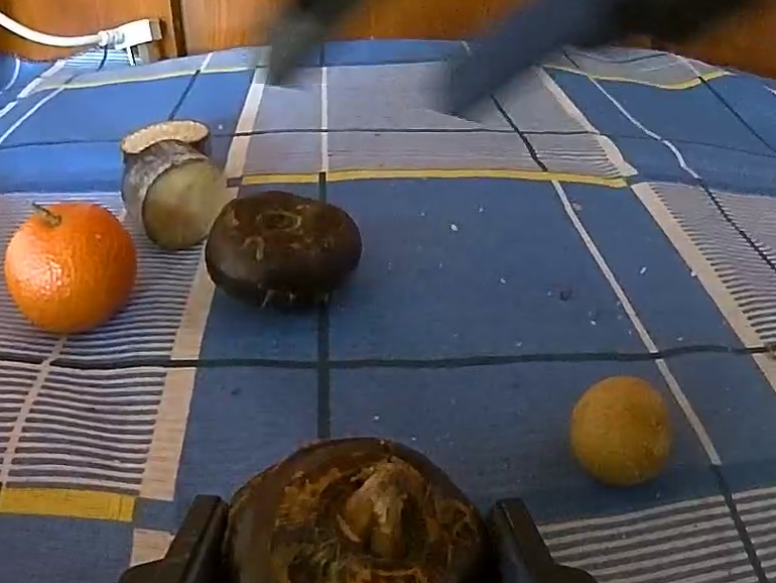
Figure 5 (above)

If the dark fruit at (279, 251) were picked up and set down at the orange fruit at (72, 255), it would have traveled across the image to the left.
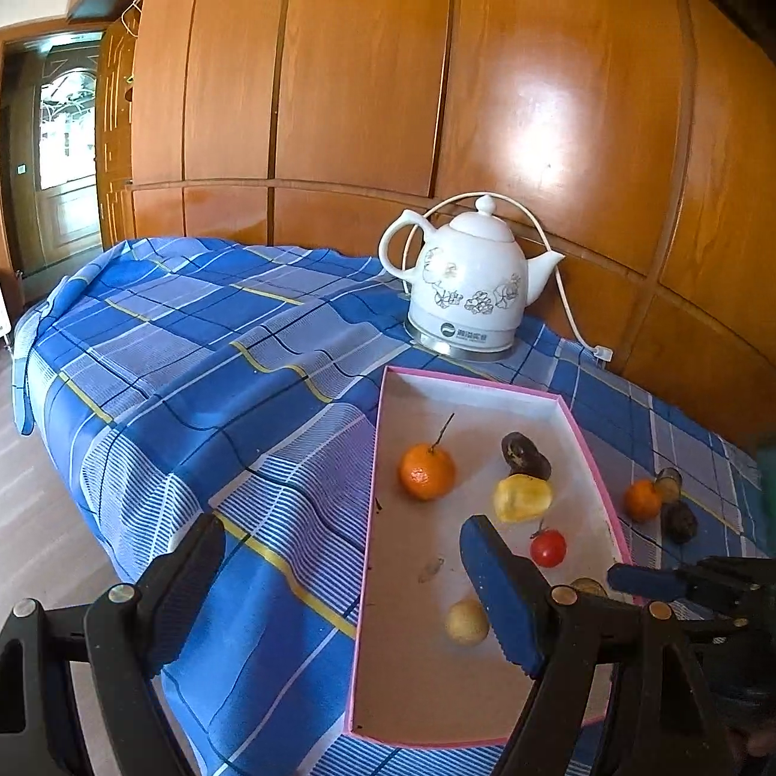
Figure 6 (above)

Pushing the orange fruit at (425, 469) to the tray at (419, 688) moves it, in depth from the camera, closer
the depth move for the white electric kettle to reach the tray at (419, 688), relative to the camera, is closer
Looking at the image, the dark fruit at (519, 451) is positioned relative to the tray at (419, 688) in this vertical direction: up.
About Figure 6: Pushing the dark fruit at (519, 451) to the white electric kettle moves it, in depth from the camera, farther
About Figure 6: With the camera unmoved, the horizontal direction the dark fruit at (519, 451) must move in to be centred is left.
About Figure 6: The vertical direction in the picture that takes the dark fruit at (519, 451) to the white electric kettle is up.
